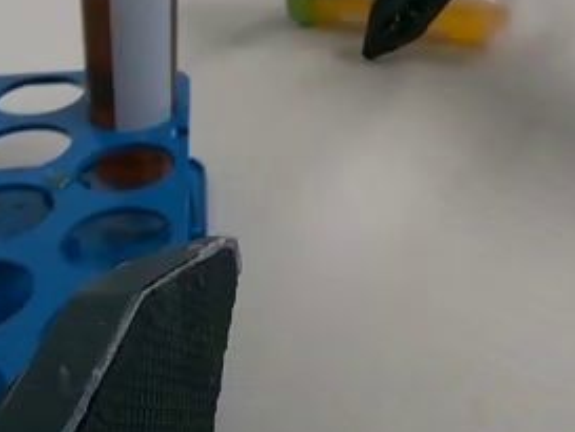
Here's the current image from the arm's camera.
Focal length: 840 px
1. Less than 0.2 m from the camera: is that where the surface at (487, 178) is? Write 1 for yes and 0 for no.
0
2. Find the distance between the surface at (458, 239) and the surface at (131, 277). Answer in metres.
Approximately 0.211 m.
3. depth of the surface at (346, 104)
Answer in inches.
Estimated at 14.3 in.
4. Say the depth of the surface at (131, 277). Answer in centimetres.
It's roughly 8.5 cm from the lens.
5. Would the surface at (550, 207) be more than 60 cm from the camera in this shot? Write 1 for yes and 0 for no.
0
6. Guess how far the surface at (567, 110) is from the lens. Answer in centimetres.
About 35.1 cm.
